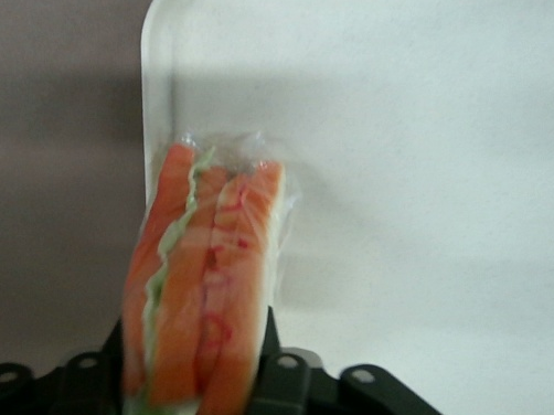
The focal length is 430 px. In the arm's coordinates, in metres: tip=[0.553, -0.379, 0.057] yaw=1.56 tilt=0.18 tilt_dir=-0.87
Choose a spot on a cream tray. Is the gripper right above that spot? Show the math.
Cream tray: at (406, 139)
Where the gripper would land: (220, 268)
Offset right in the picture ≈ 0.081 m
Offset up in the picture ≈ 0.065 m
Picture right, in the arm's axes = (cos(yaw), sin(yaw)) = (cos(1.56), sin(1.56)) = (0.011, 1.000)
Picture up, in the arm's axes = (-sin(yaw), cos(yaw)) = (-1.000, 0.011)
Move = offset right × picture right + offset up × picture up = 0.081 × (0.011, 1.000) + 0.065 × (-1.000, 0.011) = (-0.064, 0.082) m
Goal = tip + move = (0.553, -0.379) + (-0.064, 0.082) = (0.489, -0.297) m
Length of the move = √((-0.064)² + 0.082²) = 0.104 m
Lined up (within 0.02 m)? 0.104 ≥ 0.02, so no
